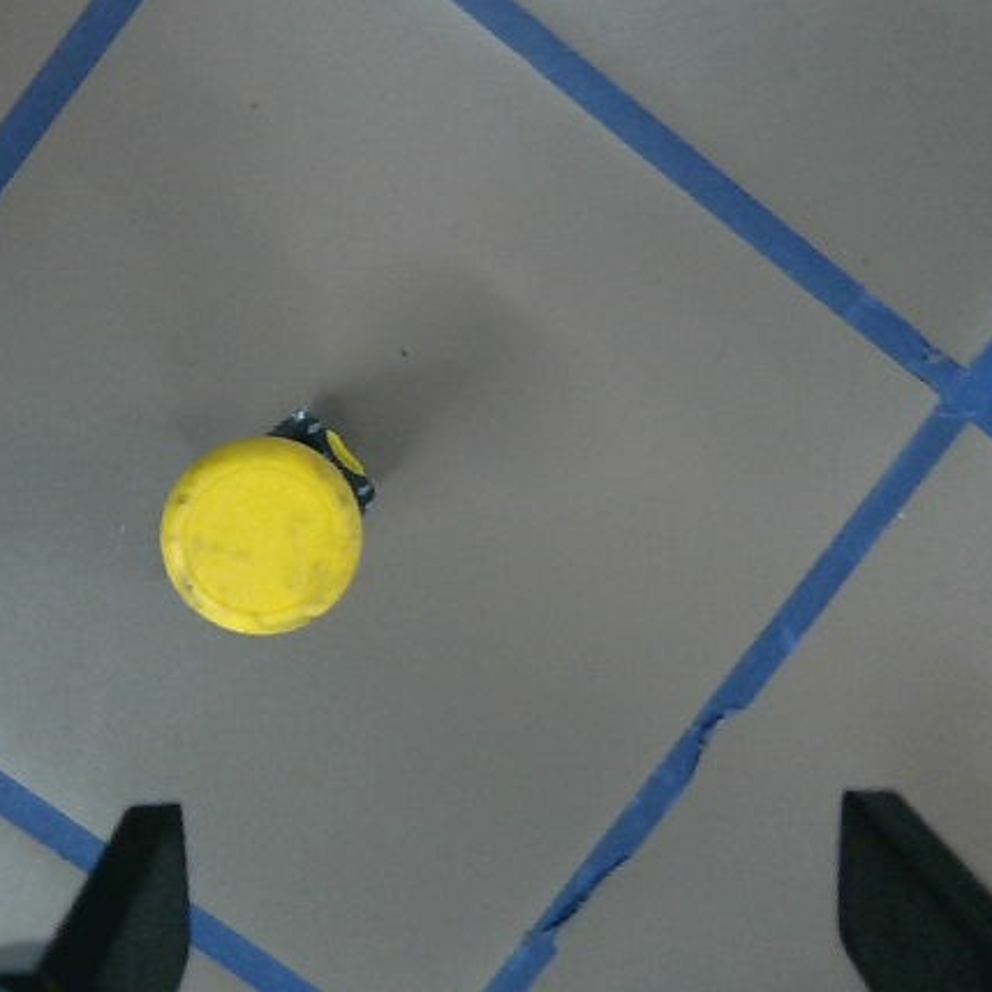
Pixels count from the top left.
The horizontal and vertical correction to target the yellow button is 4 centimeters left and 3 centimeters up.
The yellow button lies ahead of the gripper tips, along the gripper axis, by 5 centimeters.
